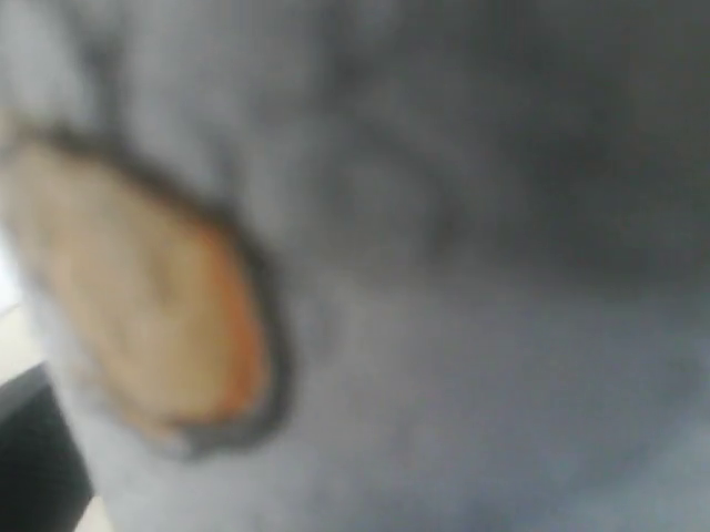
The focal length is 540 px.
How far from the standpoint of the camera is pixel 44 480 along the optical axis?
90 millimetres

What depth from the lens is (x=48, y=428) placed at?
3.61 inches

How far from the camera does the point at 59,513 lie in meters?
0.094

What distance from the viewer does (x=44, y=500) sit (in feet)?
0.294

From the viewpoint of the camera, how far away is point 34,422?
8.8cm

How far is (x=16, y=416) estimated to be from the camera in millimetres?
82
